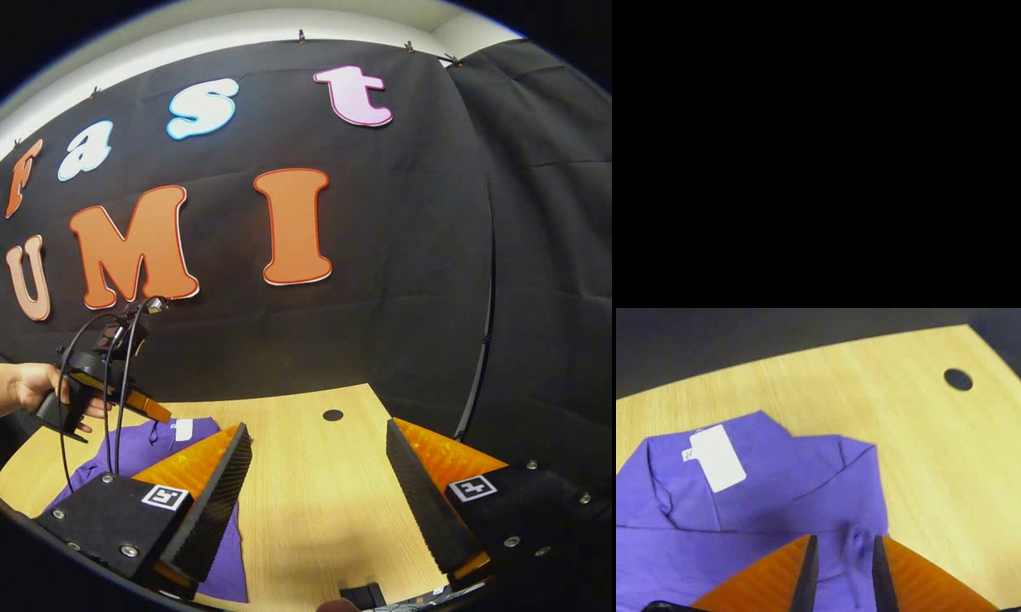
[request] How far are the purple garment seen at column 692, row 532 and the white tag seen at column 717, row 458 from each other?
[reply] 115 mm
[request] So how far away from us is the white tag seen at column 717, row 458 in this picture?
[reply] 385 mm
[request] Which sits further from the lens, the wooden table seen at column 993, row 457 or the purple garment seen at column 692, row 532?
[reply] The wooden table
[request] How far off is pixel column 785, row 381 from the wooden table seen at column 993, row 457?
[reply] 347 mm
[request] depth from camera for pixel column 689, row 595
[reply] 301 mm
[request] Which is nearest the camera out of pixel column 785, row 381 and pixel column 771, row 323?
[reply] Pixel column 771, row 323
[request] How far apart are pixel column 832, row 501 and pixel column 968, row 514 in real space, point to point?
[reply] 183 mm
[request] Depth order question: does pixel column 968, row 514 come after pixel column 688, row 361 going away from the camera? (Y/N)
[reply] N
